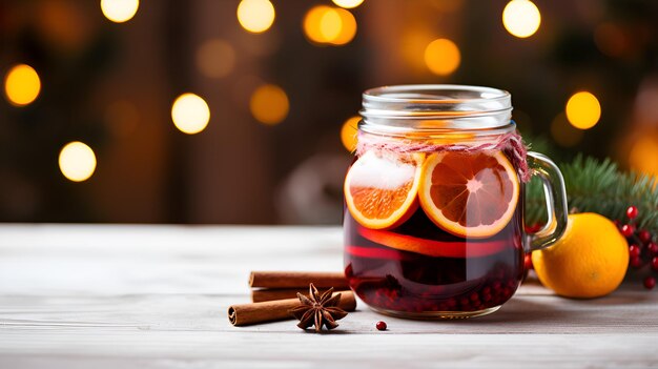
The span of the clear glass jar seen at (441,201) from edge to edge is 0.124 m.
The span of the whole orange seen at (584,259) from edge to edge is 0.056 m.
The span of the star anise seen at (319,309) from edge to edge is 0.032 m.
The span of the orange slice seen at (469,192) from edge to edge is 0.054 m.
